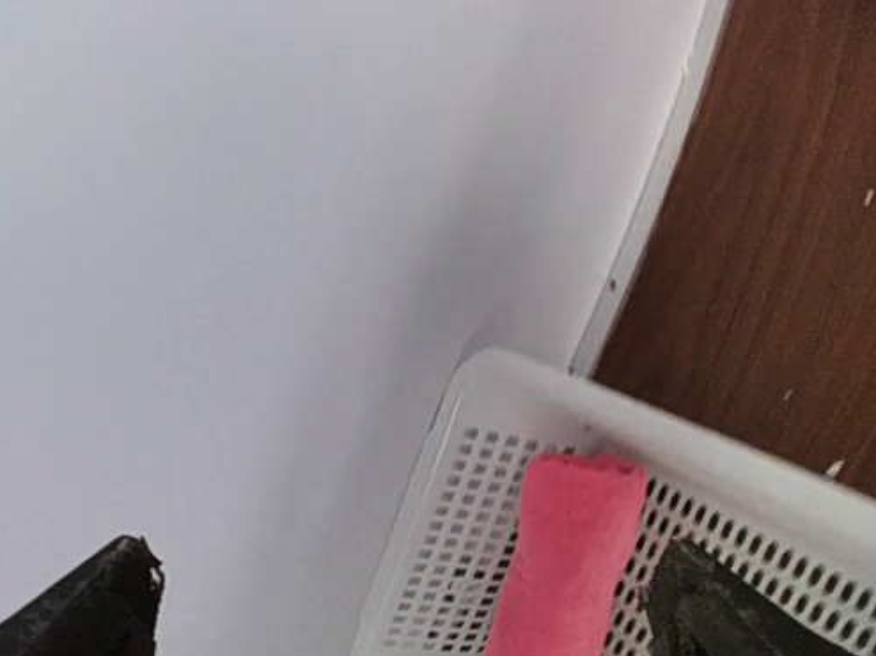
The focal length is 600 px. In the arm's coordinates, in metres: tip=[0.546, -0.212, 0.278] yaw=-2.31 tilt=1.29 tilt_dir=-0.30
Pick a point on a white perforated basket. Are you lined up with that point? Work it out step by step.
White perforated basket: at (853, 566)
Where the gripper would land if lowered vertically: (840, 561)
Offset right in the image: about 0.006 m
Offset up in the image: about -0.005 m
Image right, in the arm's axes = (cos(yaw), sin(yaw)) = (cos(-2.31), sin(-2.31)) = (-0.674, -0.739)
Image up, in the arm's axes = (-sin(yaw), cos(yaw)) = (0.739, -0.674)
Move = offset right * image right + offset up * image up = 0.006 * (-0.674, -0.739) + (-0.005) * (0.739, -0.674) = (-0.008, -0.001) m
Target = tip + move = (0.546, -0.212) + (-0.008, -0.001) = (0.538, -0.213) m
Length of the move = sqrt((-0.008)^2 + (-0.001)^2) = 0.008 m
Lined up (within 0.02 m)? 0.008 < 0.02, so yes
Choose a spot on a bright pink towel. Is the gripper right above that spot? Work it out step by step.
Bright pink towel: at (582, 504)
Where the gripper would land if lowered vertically: (840, 561)
Offset right in the image: about -0.109 m
Offset up in the image: about 0.059 m
Image right, in the arm's axes = (cos(yaw), sin(yaw)) = (cos(-2.31), sin(-2.31)) = (-0.674, -0.739)
Image up, in the arm's axes = (-sin(yaw), cos(yaw)) = (0.739, -0.674)
Move = offset right * image right + offset up * image up = -0.109 * (-0.674, -0.739) + 0.059 * (0.739, -0.674) = (0.117, 0.041) m
Target = tip + move = (0.546, -0.212) + (0.117, 0.041) = (0.663, -0.171) m
Length of the move = sqrt(0.117^2 + 0.041^2) = 0.124 m
Lined up (within 0.02 m)? 0.124 >= 0.02, so no
